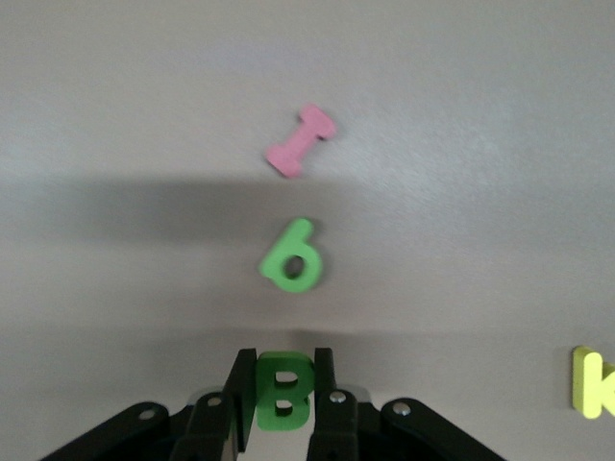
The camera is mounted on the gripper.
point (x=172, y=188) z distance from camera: 173 millimeters.
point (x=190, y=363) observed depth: 182 millimeters.
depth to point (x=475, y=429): 187 millimeters.
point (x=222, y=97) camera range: 168 millimeters.
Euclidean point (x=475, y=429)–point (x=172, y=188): 191 millimeters.
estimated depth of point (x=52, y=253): 175 millimeters.
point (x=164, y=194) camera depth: 173 millimeters.
